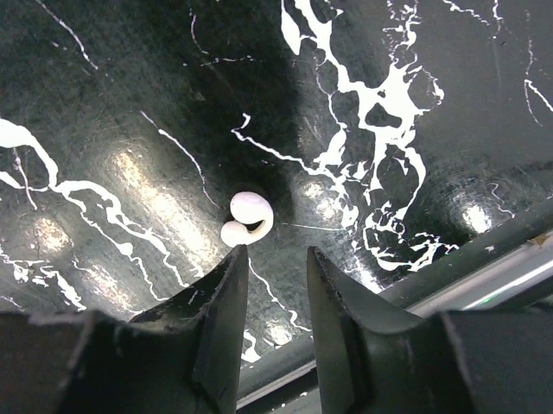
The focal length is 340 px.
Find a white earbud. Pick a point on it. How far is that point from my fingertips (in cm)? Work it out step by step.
Where the fingertips would meet: at (275, 254), depth ≈ 14.9 cm
White earbud: at (251, 209), depth ≈ 16.2 cm
Ahead = object depth - fingertip depth = 16.2 - 14.9 = 1.3 cm
Right of the fingertips ≈ -1.2 cm
Down from the fingertips ≈ -2.0 cm
Distance = sqrt(ahead^2 + right^2 + down^2) = sqrt(1.3^2 + (-1.2)^2 + (-2.0)^2) = 2.7 cm
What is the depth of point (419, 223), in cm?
18.0
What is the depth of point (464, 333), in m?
0.033
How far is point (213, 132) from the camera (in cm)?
15.0
